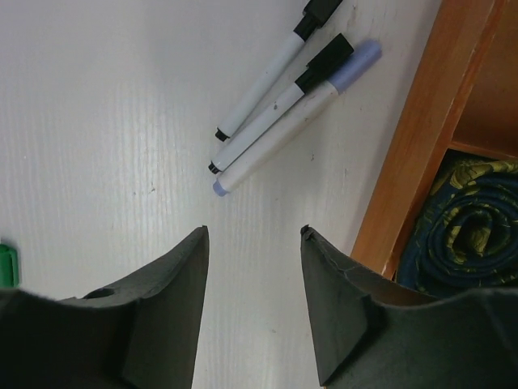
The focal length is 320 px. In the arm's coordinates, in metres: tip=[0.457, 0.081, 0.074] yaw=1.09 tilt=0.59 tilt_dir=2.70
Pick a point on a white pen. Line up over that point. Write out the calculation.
White pen: at (308, 109)
Going straight down, the gripper lands at: (258, 194)
Error right in the image ≈ 0.030 m
Error up in the image ≈ 0.054 m
Image right, in the arm's axes = (cos(yaw), sin(yaw)) = (cos(1.09), sin(1.09)) = (0.462, 0.887)
Image up, in the arm's axes = (-sin(yaw), cos(yaw)) = (-0.887, 0.462)
Move = error right × image right + error up × image up = 0.030 × (0.462, 0.887) + 0.054 × (-0.887, 0.462) = (-0.034, 0.052) m
Goal = tip + move = (0.457, 0.081) + (-0.034, 0.052) = (0.423, 0.133) m
Distance to move = √((-0.034)² + 0.052²) = 0.062 m
Lined up to begin with (within 0.02 m)? 0.062 ≥ 0.02, so no
